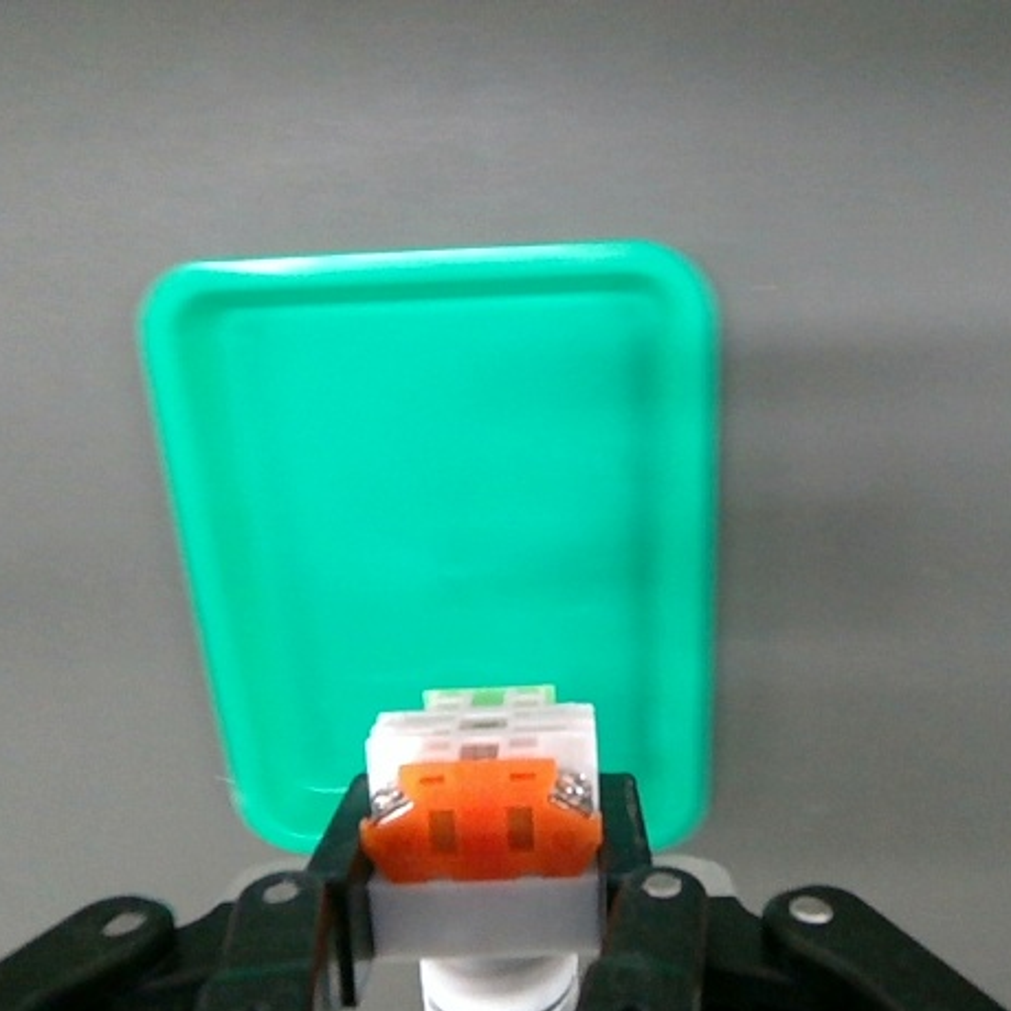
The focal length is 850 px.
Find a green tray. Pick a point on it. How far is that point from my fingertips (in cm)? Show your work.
Where the fingertips would meet: pixel (496, 859), depth ≈ 16.4 cm
Green tray: pixel (442, 462), depth ≈ 43.8 cm
Forward = object depth - fingertip depth = 43.8 - 16.4 = 27.4 cm
Right of the fingertips ≈ -4.4 cm
Down from the fingertips ≈ -10.0 cm
Straight-line distance = √(forward² + right² + down²) = √(27.4² + (-4.4)² + (-10.0)²) = 29.5 cm
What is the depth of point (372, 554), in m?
0.46
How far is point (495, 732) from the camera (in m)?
0.14
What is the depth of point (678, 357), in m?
0.39
